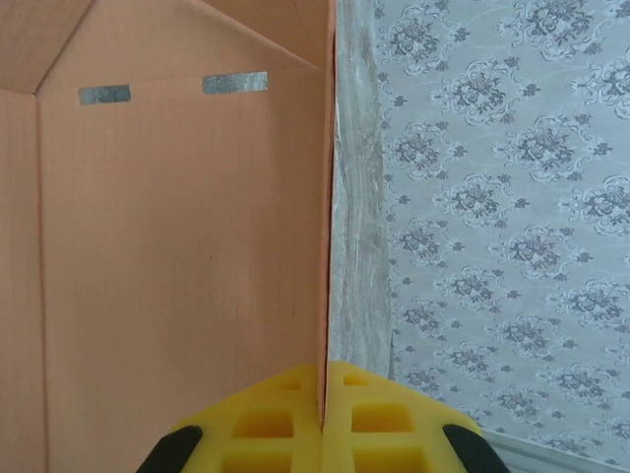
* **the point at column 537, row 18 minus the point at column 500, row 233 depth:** -9.3 cm
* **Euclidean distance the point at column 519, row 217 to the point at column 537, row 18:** 19.5 cm
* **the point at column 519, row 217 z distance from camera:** 42.4 cm
